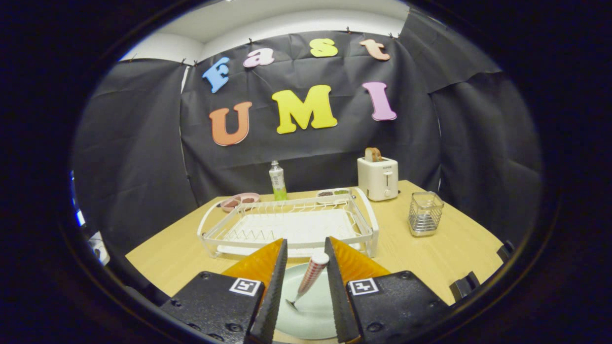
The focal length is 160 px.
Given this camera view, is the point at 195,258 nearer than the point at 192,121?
Yes

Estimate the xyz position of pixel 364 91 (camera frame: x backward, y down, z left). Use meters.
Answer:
(-0.811, -0.576, -0.358)

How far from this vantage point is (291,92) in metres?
0.848

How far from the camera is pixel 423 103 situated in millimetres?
748

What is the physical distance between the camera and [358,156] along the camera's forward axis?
0.877 m

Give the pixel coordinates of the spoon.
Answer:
[307,281]

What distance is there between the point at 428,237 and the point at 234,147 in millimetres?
1032

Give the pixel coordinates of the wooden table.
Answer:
[431,253]

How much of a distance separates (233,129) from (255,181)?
1.303ft

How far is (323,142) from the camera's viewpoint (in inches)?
34.93

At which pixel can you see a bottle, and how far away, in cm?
(277, 181), 67.1 cm

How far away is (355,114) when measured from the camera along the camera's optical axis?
0.842 m

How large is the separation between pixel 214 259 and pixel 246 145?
29.81 inches

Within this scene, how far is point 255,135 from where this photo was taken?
34.97 inches

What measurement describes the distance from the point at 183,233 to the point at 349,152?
92.6 cm

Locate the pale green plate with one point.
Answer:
(310, 311)

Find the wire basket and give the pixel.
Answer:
[425, 214]

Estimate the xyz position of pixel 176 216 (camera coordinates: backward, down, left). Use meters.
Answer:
(-0.720, 0.316, 0.834)

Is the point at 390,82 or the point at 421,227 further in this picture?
the point at 390,82

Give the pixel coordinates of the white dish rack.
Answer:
[368,228]

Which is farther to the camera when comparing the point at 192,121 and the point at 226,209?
the point at 192,121

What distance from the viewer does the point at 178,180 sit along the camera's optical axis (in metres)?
0.795

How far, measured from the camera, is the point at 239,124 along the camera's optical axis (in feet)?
2.853
